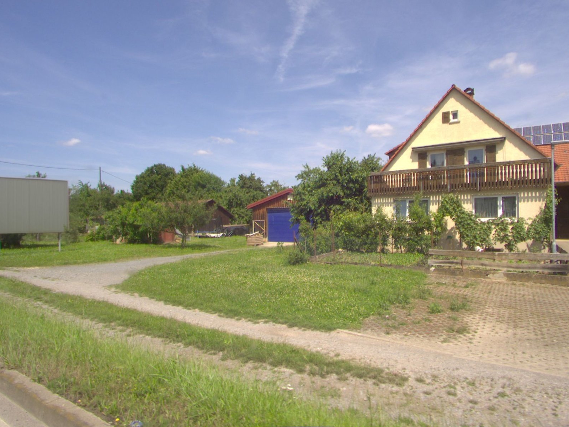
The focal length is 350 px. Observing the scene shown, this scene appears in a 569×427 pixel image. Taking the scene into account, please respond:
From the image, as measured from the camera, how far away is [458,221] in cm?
1694

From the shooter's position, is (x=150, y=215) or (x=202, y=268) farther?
(x=150, y=215)

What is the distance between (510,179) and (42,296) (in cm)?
1893

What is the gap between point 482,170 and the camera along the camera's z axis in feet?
56.1

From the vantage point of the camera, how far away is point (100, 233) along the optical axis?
110 ft

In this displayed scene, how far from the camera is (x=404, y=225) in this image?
18009 mm

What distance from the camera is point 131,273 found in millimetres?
13844

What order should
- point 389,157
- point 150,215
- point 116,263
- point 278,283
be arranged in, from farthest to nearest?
1. point 150,215
2. point 389,157
3. point 116,263
4. point 278,283

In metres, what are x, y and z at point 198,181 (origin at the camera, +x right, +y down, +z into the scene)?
(-14.15, -5.12, 59.34)

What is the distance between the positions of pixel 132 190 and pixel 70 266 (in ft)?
172

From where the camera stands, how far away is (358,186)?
79.3 ft

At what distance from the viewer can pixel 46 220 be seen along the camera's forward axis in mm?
22307

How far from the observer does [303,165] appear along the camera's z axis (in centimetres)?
6837

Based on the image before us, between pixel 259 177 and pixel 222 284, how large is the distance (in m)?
63.3

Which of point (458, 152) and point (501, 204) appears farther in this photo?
point (458, 152)

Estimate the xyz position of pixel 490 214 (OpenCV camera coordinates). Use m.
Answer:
(10.67, 0.02, 17.45)

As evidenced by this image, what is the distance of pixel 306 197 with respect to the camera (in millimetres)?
25731

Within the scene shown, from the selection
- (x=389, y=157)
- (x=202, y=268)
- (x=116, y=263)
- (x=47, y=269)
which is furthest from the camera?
(x=389, y=157)

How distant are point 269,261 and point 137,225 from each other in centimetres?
1676

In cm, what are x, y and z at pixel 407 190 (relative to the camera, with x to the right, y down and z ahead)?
(693, -127, 1935)

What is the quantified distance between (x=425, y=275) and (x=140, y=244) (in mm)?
21962

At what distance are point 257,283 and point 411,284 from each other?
4404 millimetres

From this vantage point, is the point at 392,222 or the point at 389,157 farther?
the point at 389,157
